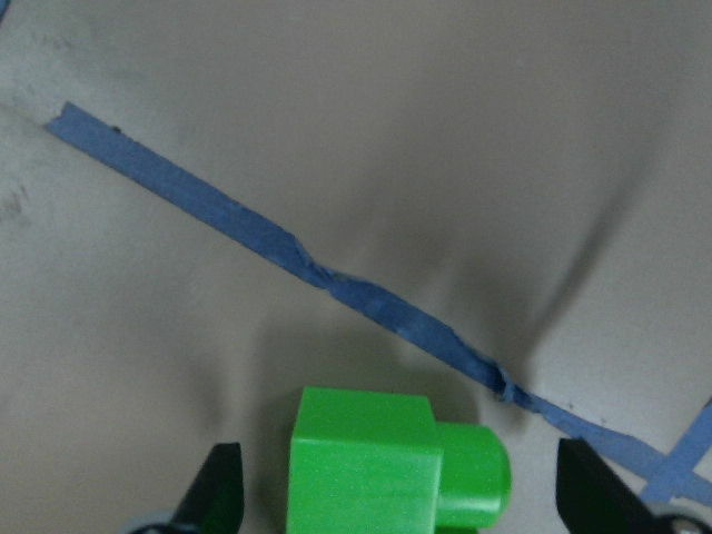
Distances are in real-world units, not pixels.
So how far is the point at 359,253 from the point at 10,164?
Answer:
102 mm
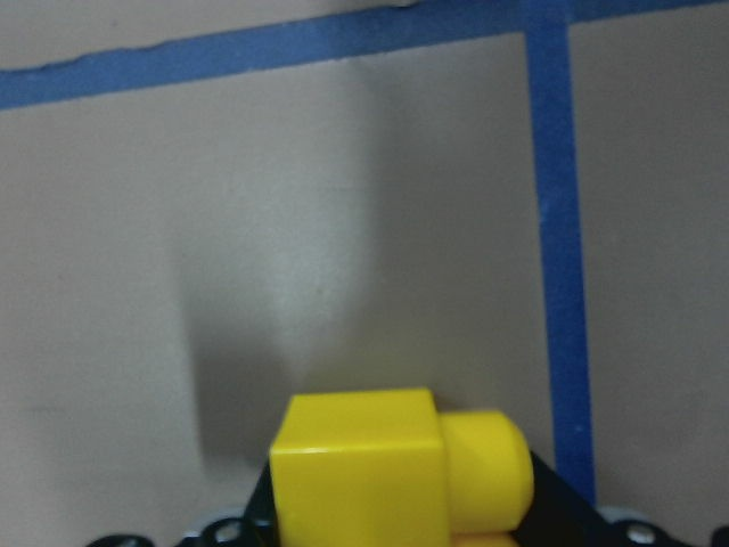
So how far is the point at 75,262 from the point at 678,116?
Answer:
157 mm
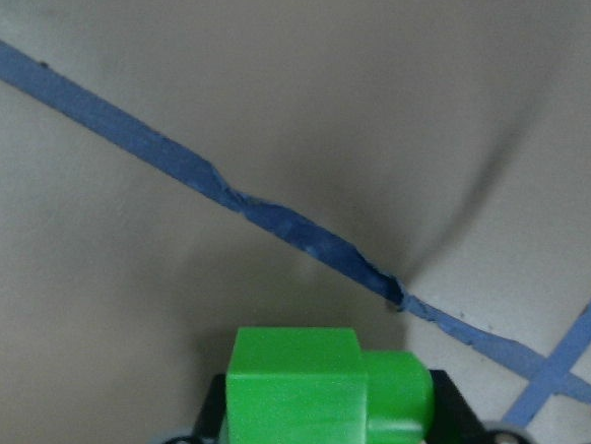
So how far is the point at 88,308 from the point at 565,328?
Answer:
163 mm
